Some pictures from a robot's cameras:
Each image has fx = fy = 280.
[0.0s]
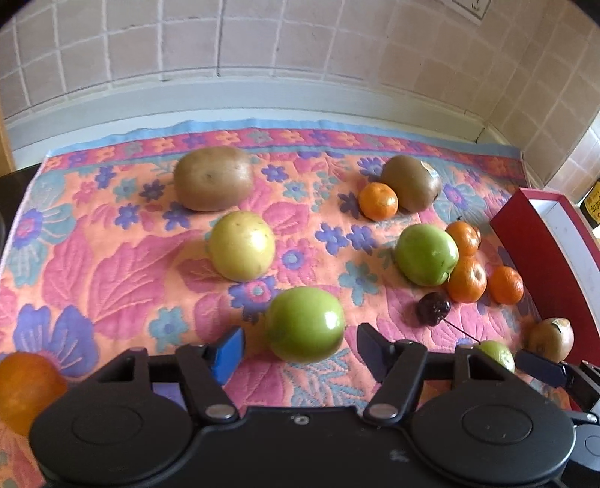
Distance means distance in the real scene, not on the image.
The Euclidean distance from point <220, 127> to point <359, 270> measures 9.2 inches.
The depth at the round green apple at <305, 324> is 5.9 inches.
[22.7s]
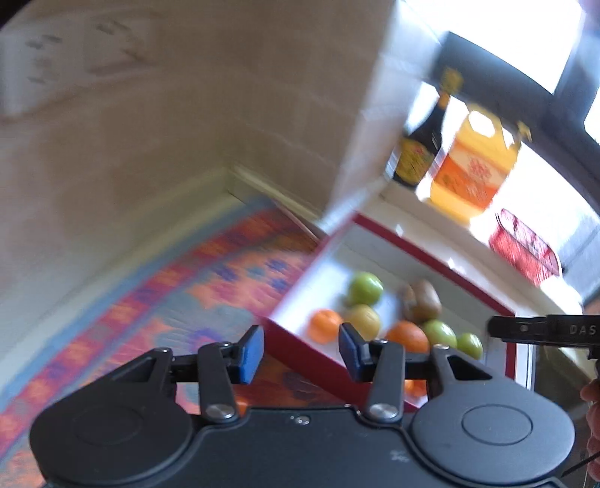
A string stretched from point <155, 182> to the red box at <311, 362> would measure 12.0 inches.
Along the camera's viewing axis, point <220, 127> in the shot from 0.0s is 11.7 inches out.
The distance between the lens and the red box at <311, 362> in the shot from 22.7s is 10.4 inches.
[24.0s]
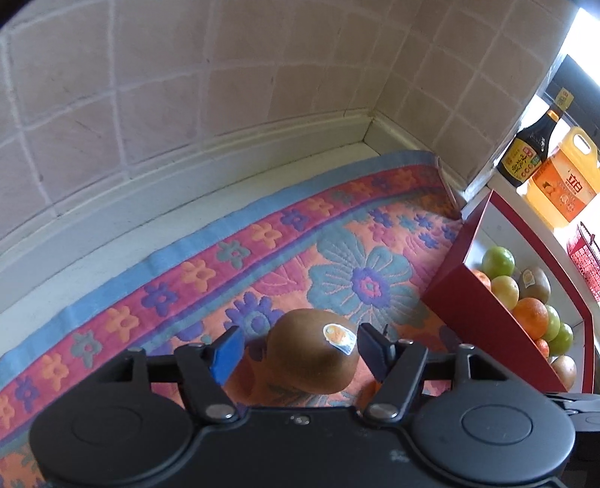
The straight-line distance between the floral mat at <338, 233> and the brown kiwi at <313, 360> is 6.2 inches.
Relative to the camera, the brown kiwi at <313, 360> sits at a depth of 6.4 inches.
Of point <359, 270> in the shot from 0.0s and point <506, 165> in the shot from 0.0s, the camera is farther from point <506, 165> in the shot from 0.0s.
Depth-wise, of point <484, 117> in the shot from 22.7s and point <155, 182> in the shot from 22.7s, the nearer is point <155, 182> in the shot from 22.7s.
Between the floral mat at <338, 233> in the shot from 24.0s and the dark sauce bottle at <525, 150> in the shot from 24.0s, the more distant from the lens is the dark sauce bottle.
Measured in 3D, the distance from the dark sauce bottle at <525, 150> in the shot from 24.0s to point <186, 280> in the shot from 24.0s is 25.4 inches.
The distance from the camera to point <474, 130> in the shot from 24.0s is 11.6 inches.
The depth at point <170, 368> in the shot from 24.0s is 3.5 inches.
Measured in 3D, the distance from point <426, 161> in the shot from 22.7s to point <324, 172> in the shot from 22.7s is 10.6 inches.
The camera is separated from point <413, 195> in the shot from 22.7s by 21.5 inches.
